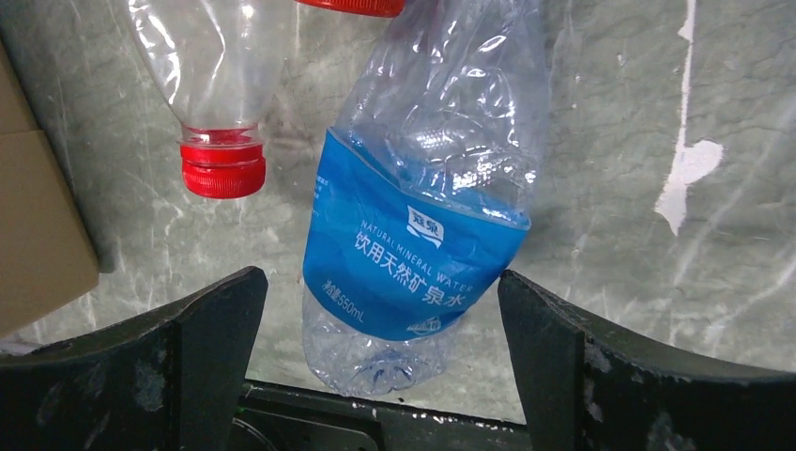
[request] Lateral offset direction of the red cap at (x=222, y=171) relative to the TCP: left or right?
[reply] Compared with the jaws, the red cap at (x=222, y=171) is off to the left.
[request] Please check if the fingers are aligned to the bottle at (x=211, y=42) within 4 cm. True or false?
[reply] False.
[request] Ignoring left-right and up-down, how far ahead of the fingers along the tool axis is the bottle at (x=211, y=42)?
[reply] The approach depth from the fingertips to the bottle at (x=211, y=42) is about 50 mm.
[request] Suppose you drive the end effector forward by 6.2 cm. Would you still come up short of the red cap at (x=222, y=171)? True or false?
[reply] False.
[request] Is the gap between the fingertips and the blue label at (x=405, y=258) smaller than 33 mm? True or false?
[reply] True.
